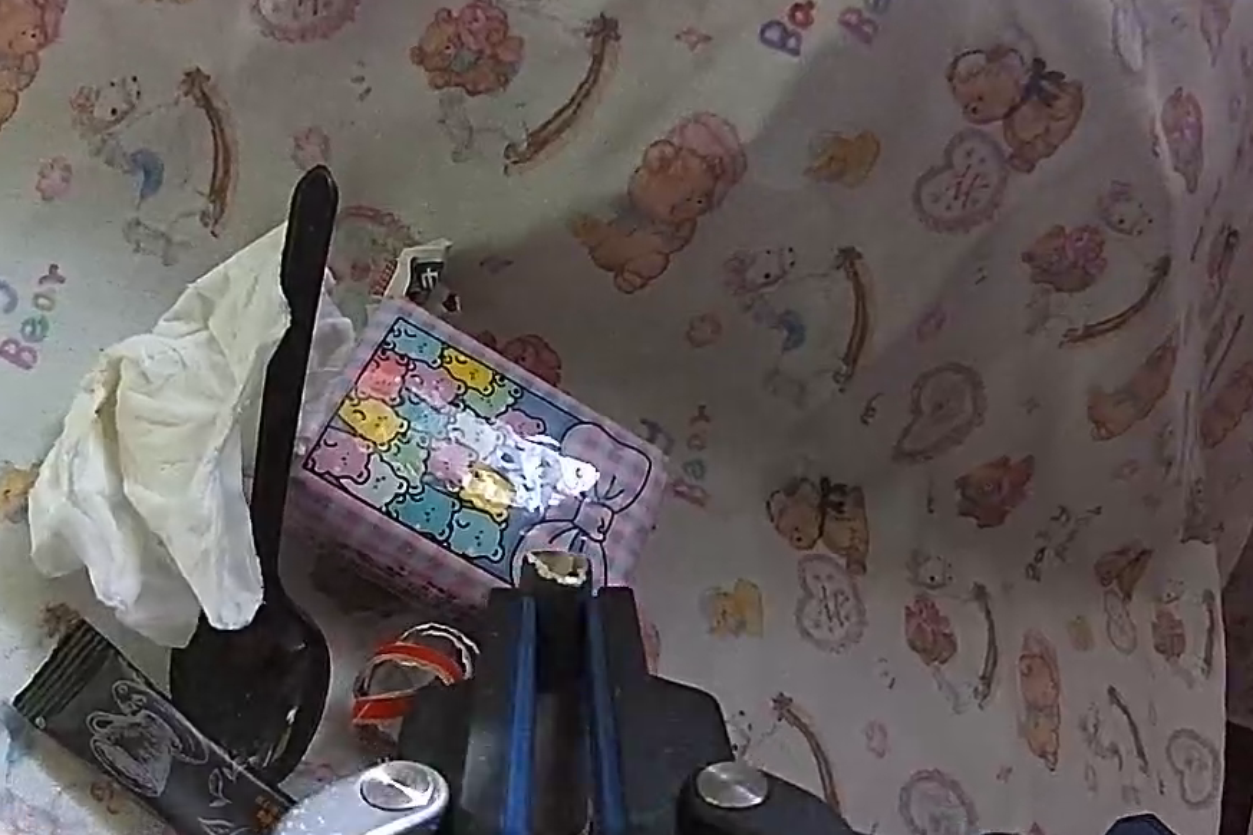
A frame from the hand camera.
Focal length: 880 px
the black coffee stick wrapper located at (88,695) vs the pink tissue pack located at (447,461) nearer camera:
black coffee stick wrapper
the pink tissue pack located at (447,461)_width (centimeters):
6.8
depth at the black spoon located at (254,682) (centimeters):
15.0
